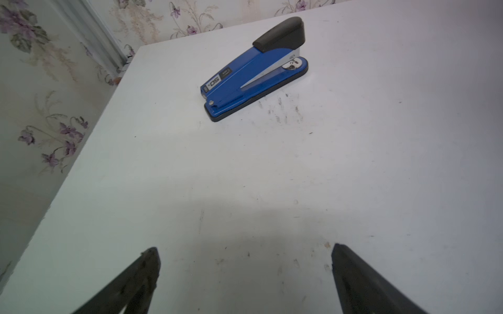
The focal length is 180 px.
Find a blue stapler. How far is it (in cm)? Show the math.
Location: (269, 64)
Edges: (203, 97), (304, 41)
Size in the image = √((304 − 203)² + (97 − 41)²) = 115 px
Actual size ≈ 13.5 cm
Distance from the camera = focal length × actual size ÷ size in the image = 180 × 13.5 ÷ 115 = 21.1 cm
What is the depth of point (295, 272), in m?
0.13
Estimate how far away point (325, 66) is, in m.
0.25
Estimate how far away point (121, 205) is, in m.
0.19
